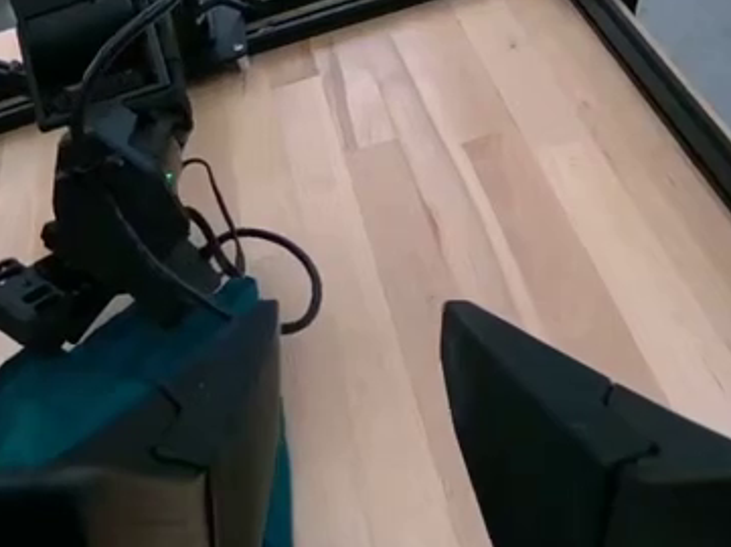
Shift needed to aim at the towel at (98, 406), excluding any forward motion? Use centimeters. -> Left 15.7 cm / down 22.8 cm.
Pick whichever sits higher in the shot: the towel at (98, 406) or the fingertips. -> The fingertips.
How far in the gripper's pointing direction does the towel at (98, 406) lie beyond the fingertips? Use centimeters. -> 28.9 cm.
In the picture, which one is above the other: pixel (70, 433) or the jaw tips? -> The jaw tips.
